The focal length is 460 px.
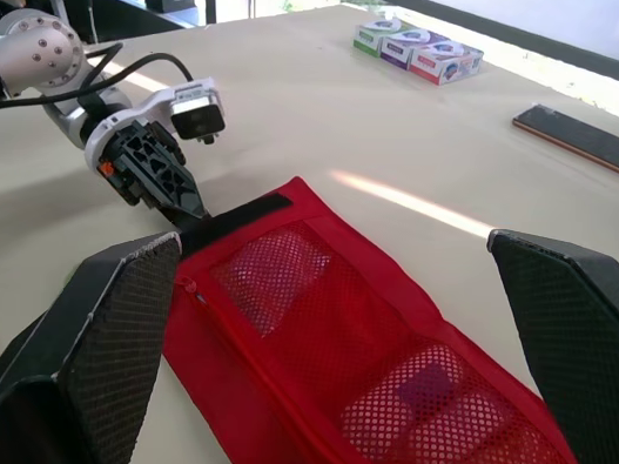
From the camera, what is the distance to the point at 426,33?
2.270 ft

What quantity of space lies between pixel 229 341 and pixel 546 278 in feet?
0.82

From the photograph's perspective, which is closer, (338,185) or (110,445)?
(110,445)

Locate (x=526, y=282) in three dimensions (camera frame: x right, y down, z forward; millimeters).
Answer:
(42, 10, 90)

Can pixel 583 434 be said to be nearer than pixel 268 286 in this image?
Yes

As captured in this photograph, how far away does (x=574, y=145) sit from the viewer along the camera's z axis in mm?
522

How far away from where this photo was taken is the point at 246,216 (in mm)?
386

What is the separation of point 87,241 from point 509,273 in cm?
35.2

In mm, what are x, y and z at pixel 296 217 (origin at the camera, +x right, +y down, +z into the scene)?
(-12, -12, 388)

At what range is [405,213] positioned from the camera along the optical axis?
1.359ft

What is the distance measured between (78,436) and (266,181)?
38.6 centimetres

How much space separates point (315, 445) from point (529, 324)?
0.20 meters

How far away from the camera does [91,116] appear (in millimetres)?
362

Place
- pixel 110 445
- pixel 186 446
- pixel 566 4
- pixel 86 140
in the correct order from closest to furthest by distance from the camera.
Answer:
pixel 110 445 → pixel 186 446 → pixel 86 140 → pixel 566 4

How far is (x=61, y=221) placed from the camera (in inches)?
15.07

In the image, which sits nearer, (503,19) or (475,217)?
(475,217)

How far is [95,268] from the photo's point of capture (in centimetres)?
7.3

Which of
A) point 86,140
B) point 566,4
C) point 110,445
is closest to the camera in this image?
point 110,445

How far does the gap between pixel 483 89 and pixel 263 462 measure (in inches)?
22.25

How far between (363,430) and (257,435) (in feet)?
0.20

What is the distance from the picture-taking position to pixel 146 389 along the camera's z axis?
0.260ft

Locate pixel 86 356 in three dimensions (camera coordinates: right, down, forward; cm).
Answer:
(-3.0, 1.7, 6.1)

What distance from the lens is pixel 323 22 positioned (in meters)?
0.79
